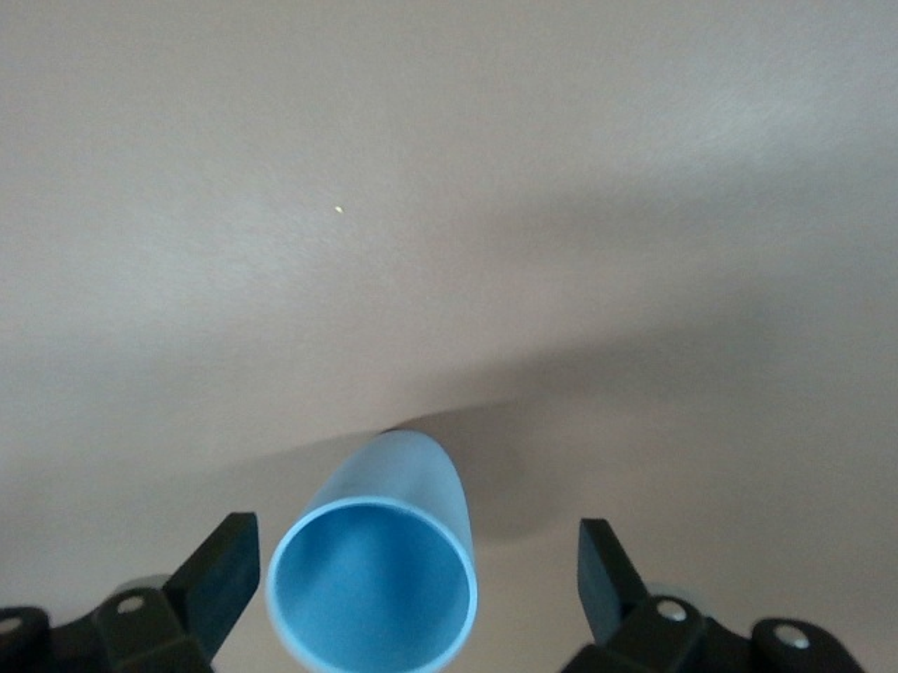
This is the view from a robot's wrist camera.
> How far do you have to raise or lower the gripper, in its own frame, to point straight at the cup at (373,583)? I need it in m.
down by 0.062 m
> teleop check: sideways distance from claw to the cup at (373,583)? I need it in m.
left by 0.028 m
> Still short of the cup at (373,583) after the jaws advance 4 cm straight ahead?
yes
